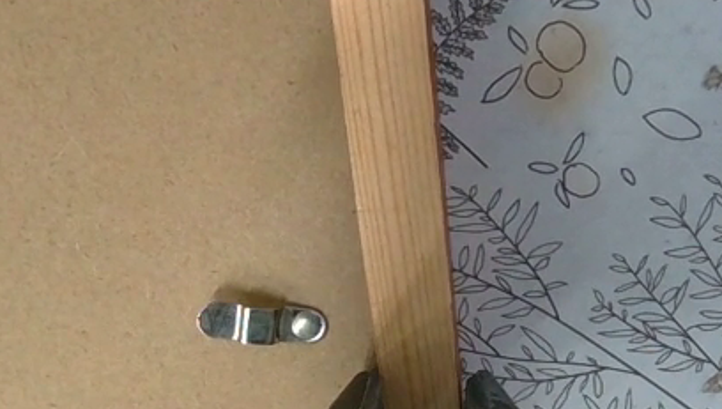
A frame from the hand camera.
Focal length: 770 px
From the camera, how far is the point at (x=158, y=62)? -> Approximately 138 millimetres.
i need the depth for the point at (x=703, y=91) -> Approximately 132 millimetres.
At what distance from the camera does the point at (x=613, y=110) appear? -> Approximately 135 millimetres.
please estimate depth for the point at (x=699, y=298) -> Approximately 142 millimetres.
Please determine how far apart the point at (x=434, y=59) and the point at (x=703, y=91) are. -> Approximately 48 millimetres.
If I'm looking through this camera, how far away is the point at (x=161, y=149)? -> Approximately 142 millimetres.
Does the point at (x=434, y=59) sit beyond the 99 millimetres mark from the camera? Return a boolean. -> True
